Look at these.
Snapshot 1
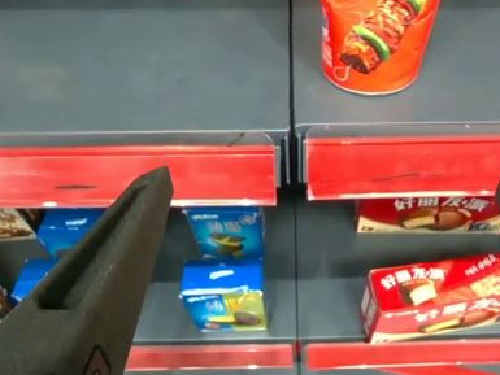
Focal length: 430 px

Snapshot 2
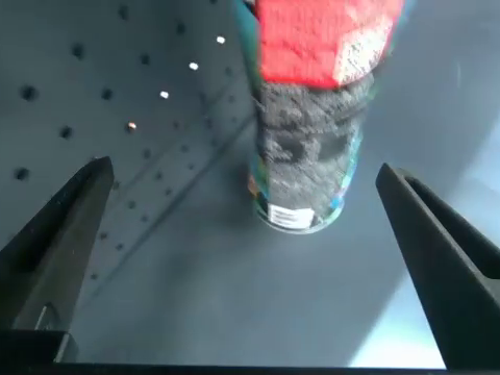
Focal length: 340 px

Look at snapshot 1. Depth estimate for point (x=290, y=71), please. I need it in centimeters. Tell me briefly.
In camera coordinates, point (x=290, y=71) has a depth of 30.9 centimeters.
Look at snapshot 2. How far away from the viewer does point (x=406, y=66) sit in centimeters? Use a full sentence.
The estimated depth of point (x=406, y=66) from the camera is 30.6 centimeters.
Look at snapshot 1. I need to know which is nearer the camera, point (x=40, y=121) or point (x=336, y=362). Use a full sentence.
Comparing point (x=40, y=121) and point (x=336, y=362), the smaller distance from the camera belongs to point (x=40, y=121).
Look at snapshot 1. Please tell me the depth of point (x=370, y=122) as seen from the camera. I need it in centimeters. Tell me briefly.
The distance from the camera to point (x=370, y=122) is 27.9 centimeters.
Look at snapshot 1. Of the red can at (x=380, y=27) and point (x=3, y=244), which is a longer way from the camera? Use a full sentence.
Of the red can at (x=380, y=27) and point (x=3, y=244), the more remote from the camera is point (x=3, y=244).
